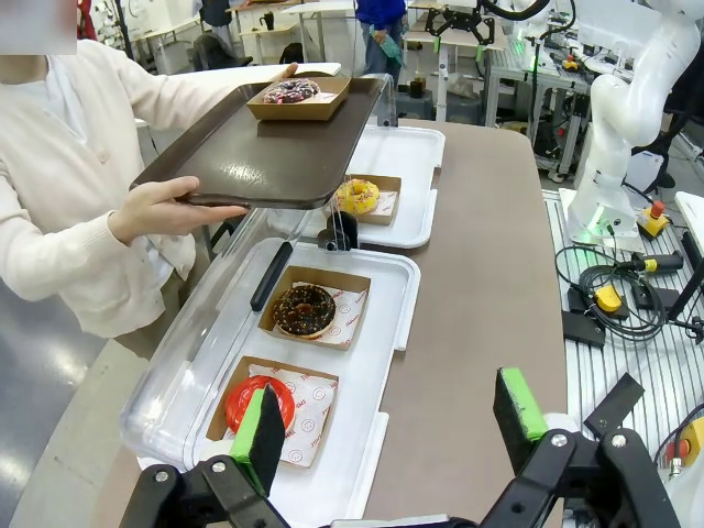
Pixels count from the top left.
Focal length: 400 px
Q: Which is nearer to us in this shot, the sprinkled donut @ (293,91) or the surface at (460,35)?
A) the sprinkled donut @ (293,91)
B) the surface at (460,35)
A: A
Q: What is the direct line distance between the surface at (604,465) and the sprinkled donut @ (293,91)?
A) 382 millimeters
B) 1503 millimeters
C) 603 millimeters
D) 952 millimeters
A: C
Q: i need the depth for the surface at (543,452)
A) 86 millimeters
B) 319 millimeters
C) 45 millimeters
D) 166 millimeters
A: A
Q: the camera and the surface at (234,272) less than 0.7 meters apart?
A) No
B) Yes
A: B
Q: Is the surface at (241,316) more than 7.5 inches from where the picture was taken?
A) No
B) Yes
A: B
